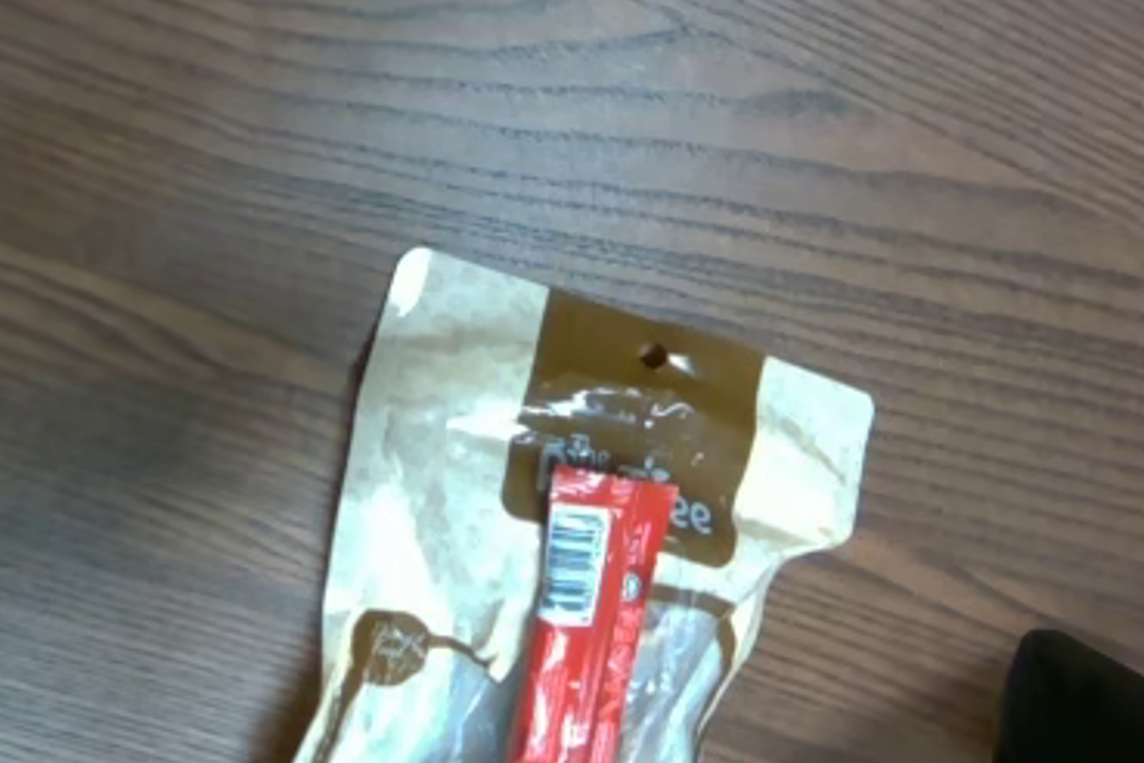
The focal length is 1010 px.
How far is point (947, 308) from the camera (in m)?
0.311
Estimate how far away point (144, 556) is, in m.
0.284
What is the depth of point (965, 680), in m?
0.337
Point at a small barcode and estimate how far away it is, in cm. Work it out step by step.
Position in the image: (575, 550)
Endpoints: (566, 626), (581, 506)
Apparent size = √((581 - 566)² + (626 - 506)²) = 121 px
True size ≈ 3.3 cm
Depth = focal length × true size / apparent size = 1010 × 3.3 / 121 = 27.5 cm
